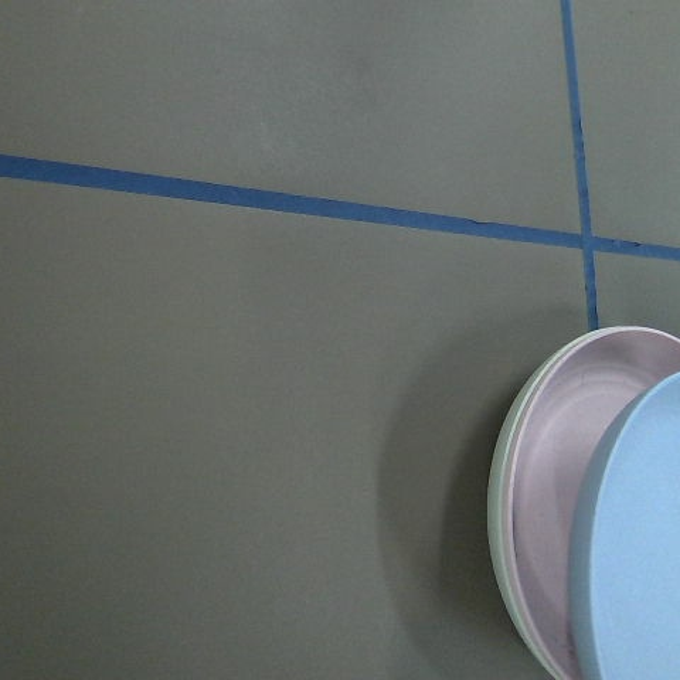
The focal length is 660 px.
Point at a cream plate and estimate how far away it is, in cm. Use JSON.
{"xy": [497, 517], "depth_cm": 35.9}
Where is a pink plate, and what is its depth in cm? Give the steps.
Position in the image: (547, 482)
Opposite edges: (512, 621), (633, 328)
Span in the image = √((633 - 512)² + (621 - 328)²) = 317 px
Actual span ≈ 19.1 cm
Depth = focal length × actual span / span in the image = 660 × 19.1 / 317 = 39.8 cm
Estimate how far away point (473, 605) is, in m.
0.374
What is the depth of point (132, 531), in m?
0.298
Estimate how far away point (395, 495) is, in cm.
36.0
